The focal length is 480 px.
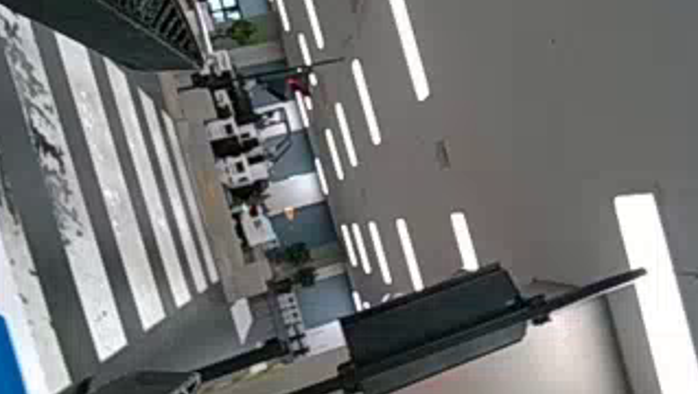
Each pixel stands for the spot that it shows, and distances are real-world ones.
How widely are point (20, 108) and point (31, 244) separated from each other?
732mm

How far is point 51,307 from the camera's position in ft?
7.005

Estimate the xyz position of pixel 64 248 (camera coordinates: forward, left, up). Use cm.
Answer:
(242.4, 140.5, -25.9)

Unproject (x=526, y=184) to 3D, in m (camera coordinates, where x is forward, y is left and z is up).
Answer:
(3.196, -1.224, 0.082)

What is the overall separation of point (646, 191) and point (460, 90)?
6.640 feet

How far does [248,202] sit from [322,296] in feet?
12.729

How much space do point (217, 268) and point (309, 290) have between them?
591.8cm

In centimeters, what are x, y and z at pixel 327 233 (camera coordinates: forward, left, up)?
(1254.4, 55.2, -96.6)

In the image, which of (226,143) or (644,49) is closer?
(644,49)

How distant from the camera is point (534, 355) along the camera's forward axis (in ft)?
8.327

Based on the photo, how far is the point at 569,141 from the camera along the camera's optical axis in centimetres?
258.5

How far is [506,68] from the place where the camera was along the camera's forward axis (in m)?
3.077

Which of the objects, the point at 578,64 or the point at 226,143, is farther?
the point at 226,143

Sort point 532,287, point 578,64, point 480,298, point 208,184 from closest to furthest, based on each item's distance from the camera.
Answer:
1. point 480,298
2. point 578,64
3. point 532,287
4. point 208,184

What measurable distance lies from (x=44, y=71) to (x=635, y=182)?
10.646 feet

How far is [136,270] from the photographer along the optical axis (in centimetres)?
335.4

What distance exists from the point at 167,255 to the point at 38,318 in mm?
2276

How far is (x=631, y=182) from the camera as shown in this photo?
7.148 ft

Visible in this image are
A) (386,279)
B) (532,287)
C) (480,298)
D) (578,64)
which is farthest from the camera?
(386,279)

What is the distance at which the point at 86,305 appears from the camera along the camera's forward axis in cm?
245.8

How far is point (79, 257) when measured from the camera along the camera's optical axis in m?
2.573

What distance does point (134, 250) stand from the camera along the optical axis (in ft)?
11.309

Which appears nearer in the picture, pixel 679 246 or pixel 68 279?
pixel 679 246
